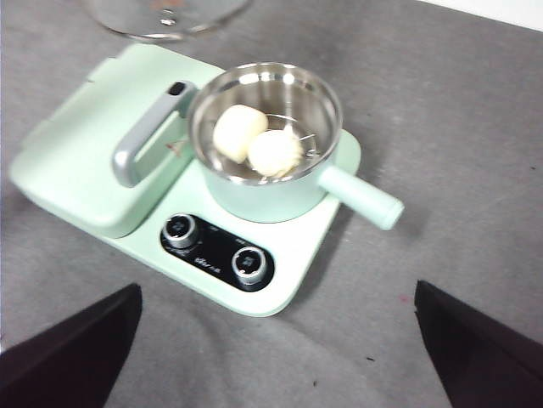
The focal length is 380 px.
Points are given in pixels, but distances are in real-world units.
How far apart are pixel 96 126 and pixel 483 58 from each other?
584mm

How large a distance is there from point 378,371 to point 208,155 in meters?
0.278

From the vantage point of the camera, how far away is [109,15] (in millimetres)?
704

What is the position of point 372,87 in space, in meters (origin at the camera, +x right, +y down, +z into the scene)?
(0.145, -0.179, 0.595)

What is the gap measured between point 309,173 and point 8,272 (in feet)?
1.260

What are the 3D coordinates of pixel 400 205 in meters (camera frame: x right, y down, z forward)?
(0.112, 0.002, 0.354)

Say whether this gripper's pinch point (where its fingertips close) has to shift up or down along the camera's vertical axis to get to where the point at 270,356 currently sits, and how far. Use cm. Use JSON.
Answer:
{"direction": "down", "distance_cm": 13.2}

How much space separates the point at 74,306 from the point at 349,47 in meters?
0.555

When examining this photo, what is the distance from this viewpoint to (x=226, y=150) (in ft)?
1.304

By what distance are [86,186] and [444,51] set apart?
57.1cm

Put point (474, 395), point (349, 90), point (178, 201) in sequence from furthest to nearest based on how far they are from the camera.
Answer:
point (349, 90)
point (178, 201)
point (474, 395)

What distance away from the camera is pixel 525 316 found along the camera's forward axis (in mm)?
414

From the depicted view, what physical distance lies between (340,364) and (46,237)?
38.6 cm

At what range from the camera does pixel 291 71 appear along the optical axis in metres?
0.400

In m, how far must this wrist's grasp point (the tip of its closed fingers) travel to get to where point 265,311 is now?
0.261

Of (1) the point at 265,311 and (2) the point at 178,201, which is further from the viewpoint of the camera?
(2) the point at 178,201

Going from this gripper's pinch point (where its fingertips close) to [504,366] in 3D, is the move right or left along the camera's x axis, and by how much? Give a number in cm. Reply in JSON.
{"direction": "right", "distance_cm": 4.7}

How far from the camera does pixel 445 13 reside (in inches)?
26.57

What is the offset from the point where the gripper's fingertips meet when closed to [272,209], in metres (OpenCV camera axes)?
(-0.007, -0.023, 0.271)

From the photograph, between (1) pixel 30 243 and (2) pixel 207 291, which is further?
(1) pixel 30 243

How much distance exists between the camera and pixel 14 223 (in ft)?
1.623

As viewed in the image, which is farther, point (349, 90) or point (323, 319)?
point (349, 90)

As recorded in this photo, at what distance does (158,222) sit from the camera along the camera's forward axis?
16.76 inches

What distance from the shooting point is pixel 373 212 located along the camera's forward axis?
14.00 inches

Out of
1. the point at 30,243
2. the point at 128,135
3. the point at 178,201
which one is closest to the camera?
the point at 128,135

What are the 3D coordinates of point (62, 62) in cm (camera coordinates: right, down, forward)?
(-36.4, -23.7, 64.8)

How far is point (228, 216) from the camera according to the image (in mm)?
428
